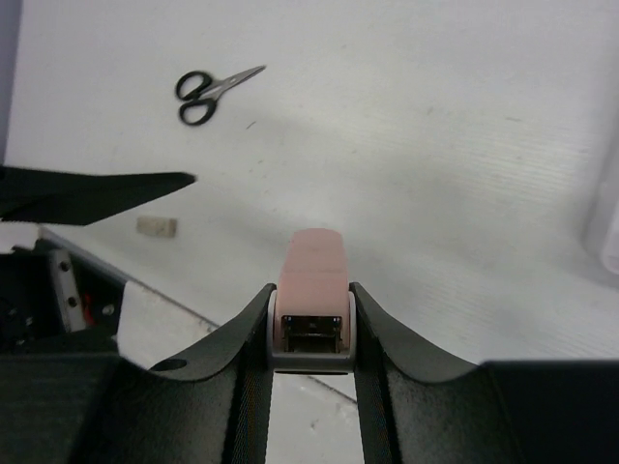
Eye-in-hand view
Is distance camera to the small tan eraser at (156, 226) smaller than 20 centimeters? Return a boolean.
false
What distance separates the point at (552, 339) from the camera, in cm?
28.3 centimeters
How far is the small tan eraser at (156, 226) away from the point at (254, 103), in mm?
186 millimeters
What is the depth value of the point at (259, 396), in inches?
4.2 inches
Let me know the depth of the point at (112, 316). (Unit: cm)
48.7 centimeters
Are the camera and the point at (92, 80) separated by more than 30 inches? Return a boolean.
false
